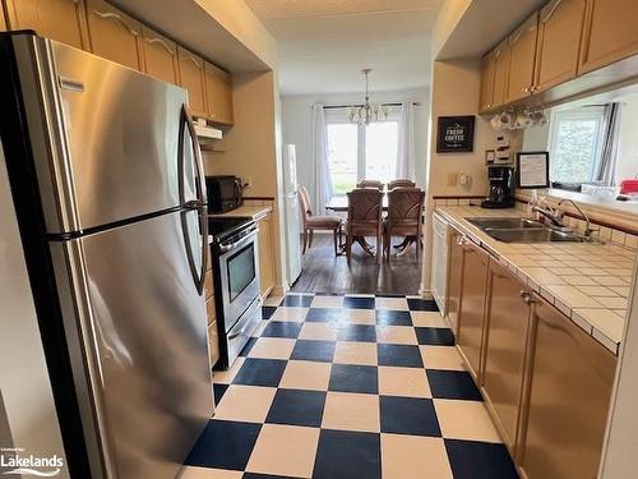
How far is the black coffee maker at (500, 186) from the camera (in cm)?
294.7
